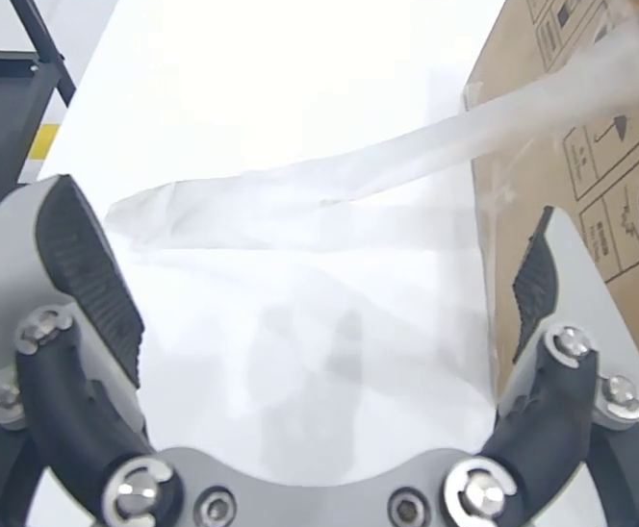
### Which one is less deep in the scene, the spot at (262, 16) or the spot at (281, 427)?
The spot at (281, 427).

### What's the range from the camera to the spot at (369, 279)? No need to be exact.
28 cm.

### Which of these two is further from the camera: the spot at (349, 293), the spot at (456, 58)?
The spot at (456, 58).

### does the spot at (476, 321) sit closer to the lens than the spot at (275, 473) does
No.

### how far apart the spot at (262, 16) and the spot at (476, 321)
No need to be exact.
30 cm.

